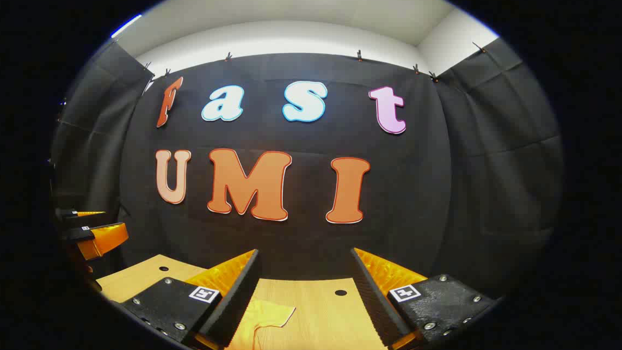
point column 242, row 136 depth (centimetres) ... 72.5
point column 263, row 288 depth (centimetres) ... 56.4
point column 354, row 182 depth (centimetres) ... 73.0
